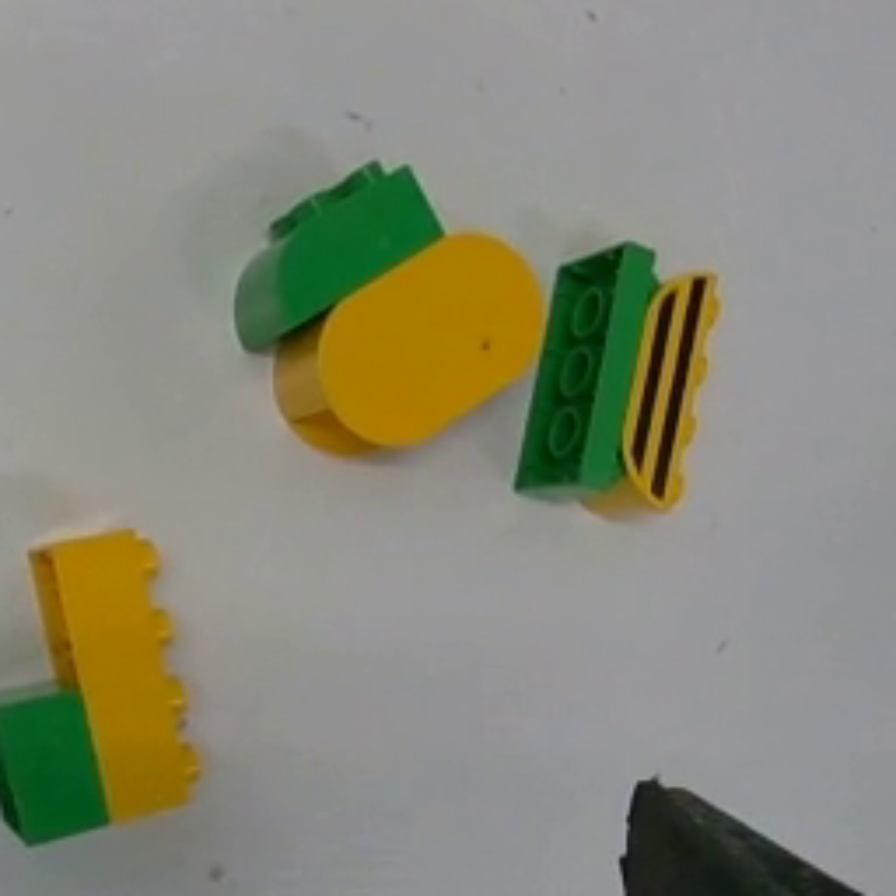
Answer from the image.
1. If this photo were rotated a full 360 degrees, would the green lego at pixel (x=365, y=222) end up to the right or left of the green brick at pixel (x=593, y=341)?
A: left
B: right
A
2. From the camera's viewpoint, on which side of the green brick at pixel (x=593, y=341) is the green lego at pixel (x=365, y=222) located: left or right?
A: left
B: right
A
